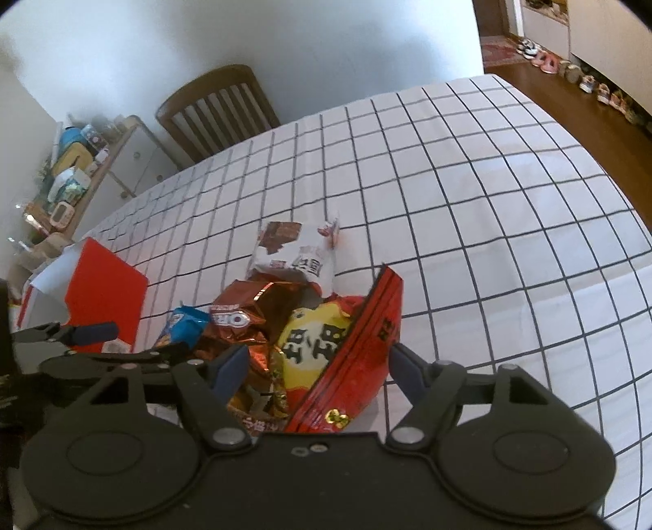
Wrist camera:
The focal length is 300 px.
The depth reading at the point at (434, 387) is 3.0 inches.
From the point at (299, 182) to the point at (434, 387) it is 11.5 inches.
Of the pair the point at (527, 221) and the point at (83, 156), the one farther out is the point at (83, 156).
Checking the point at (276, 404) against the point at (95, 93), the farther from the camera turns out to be the point at (95, 93).
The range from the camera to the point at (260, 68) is 32.3 inches.
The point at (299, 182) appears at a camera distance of 12.9 inches.
